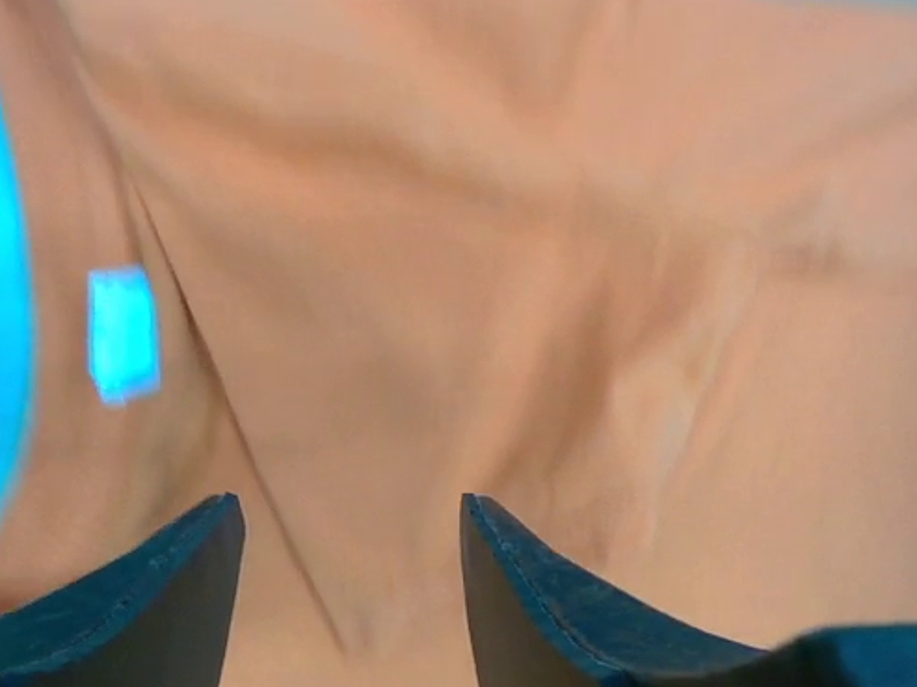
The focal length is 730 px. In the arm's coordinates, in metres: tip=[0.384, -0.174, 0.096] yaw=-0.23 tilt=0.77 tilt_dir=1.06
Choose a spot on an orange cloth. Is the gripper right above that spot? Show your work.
Orange cloth: pixel (603, 255)
Where the gripper would land: (294, 443)
Gap right in the image ≈ 0.103 m
Gap up in the image ≈ 0.058 m
Image right, in the arm's axes = (cos(yaw), sin(yaw)) = (cos(-0.23), sin(-0.23)) = (0.974, -0.228)
Image up, in the arm's axes = (-sin(yaw), cos(yaw)) = (0.228, 0.974)
Move = gap right × image right + gap up × image up = 0.103 × (0.974, -0.228) + 0.058 × (0.228, 0.974) = (0.114, 0.033) m
Target = tip + move = (0.384, -0.174) + (0.114, 0.033) = (0.498, -0.141) m
Length of the move = √(0.114² + 0.033²) = 0.119 m
Lined up (within 0.02 m)? 0.119 ≥ 0.02, so no
